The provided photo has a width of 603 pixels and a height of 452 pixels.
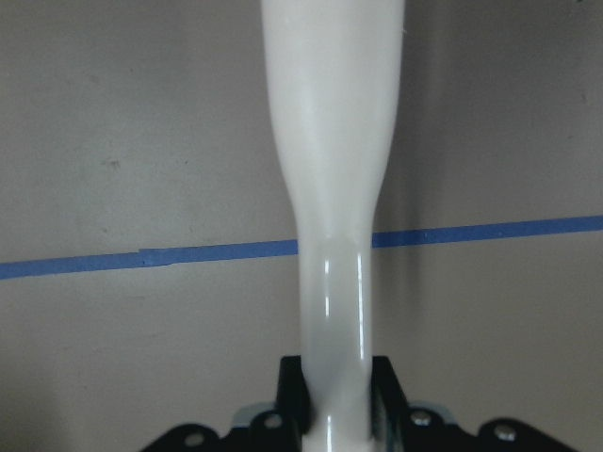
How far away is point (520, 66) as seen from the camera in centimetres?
24.3

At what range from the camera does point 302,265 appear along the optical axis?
14.8cm

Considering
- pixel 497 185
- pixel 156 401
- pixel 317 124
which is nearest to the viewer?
pixel 317 124

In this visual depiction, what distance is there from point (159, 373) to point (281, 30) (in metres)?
0.233

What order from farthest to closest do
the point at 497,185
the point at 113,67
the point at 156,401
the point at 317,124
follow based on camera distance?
1. the point at 156,401
2. the point at 497,185
3. the point at 113,67
4. the point at 317,124

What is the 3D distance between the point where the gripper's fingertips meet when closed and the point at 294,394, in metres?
0.035

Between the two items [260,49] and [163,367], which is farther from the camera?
[163,367]

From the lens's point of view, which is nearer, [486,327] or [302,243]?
[302,243]

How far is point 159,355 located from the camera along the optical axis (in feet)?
0.917

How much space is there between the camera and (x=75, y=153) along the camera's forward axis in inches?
9.37

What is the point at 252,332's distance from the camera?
27.9cm

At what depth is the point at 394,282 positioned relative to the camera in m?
0.277

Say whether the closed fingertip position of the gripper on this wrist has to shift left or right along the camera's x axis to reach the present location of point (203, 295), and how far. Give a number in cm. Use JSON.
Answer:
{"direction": "left", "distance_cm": 7.5}

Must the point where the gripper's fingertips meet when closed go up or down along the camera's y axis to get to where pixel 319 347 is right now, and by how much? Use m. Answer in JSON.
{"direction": "up", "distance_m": 0.020}

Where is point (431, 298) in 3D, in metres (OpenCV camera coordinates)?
(0.080, 0.049, 0.283)

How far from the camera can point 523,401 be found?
1.030 ft

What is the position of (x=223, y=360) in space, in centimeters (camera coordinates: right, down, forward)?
(-5.4, 9.0, 28.4)

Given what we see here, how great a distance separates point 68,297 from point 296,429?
0.209 m

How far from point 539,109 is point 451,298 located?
12.6 centimetres

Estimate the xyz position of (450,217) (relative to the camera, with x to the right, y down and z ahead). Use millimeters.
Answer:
(88, -4, 267)

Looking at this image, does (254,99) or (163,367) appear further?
(163,367)

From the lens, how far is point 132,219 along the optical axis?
0.825 feet

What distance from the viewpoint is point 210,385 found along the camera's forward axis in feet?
0.948

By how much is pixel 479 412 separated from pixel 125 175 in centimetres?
28.8

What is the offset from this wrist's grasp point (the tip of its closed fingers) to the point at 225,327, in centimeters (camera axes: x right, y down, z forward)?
(-6.3, 0.6, 11.7)

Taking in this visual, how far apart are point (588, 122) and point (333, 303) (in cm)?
21.2

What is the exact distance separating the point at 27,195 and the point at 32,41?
0.268 feet
